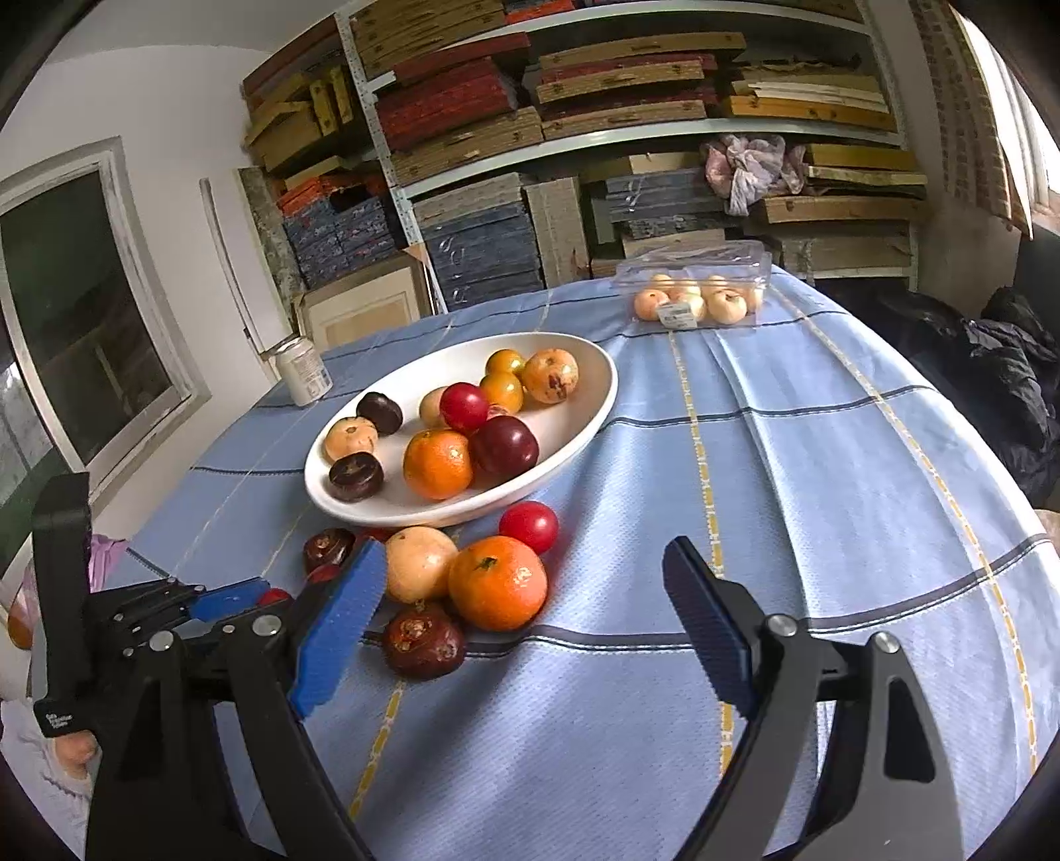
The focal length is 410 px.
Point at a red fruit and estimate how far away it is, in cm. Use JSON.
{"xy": [531, 524], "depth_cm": 20.7}
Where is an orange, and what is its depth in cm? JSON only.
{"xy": [498, 584], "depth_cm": 16.7}
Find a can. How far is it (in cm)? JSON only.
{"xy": [299, 363], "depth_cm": 49.4}
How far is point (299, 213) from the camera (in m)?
1.375
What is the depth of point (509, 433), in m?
0.243
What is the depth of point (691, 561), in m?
0.095
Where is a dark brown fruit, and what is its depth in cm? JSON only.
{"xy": [421, 641], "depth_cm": 16.5}
